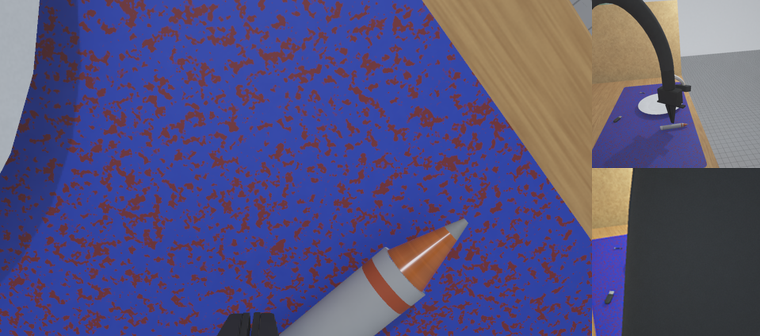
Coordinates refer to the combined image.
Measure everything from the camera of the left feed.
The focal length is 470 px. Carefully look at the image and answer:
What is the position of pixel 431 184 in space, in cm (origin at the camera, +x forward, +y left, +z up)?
(12.6, -3.7, -0.5)

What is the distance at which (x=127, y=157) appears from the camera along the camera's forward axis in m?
0.121

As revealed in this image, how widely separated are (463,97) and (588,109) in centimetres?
3.4

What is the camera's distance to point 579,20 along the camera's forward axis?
0.385 feet

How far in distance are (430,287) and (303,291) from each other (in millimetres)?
37

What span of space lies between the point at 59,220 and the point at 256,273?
0.055m

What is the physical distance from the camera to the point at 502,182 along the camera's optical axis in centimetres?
12.7

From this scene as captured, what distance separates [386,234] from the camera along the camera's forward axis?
0.130 metres

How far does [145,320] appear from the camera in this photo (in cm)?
13.5

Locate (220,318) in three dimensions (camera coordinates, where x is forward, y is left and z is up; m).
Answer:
(0.135, 0.022, -0.044)

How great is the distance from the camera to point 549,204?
5.10 inches

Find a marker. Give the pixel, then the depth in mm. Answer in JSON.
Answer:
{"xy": [367, 300], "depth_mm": 119}

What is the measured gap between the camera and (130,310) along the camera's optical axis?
0.134 metres

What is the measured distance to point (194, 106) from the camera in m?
0.118

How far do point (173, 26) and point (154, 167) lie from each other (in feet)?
0.117
